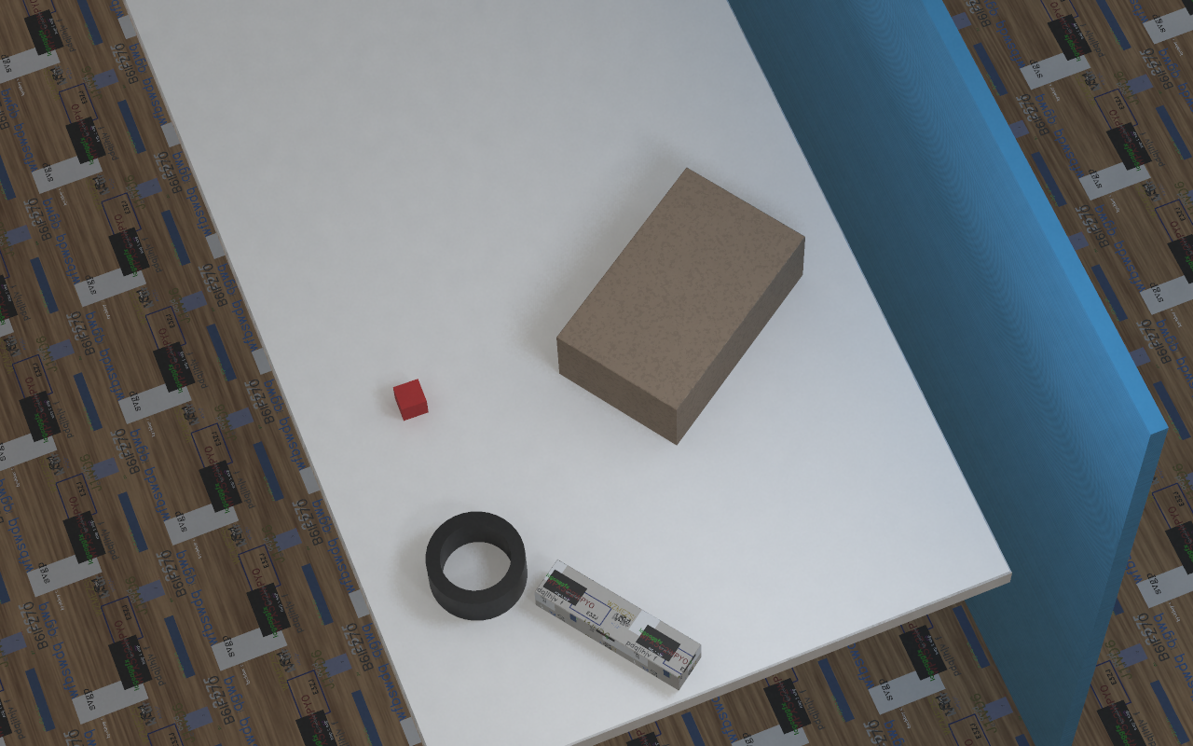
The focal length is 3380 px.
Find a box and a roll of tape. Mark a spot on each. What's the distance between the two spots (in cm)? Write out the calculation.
Box: at (618, 625), depth ≈ 356.1 cm
Roll of tape: at (465, 534), depth ≈ 362.4 cm
Difference across the image ≈ 18.8 cm
Depth difference = 362.4 - 356.1 = 6.3 cm
Straight-line distance = √(difference across the image² + depth difference²) = √(18.8² + 6.3²) = 19.8 cm
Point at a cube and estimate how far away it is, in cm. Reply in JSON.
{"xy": [410, 399], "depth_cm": 369.2}
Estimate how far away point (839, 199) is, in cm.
430.3
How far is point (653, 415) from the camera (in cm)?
366.1
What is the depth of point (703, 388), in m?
3.659
